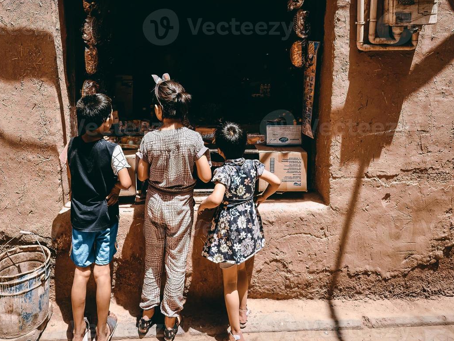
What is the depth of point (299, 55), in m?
3.25
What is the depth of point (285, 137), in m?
3.42
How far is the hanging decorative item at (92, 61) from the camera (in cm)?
317.0
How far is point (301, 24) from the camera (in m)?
3.17
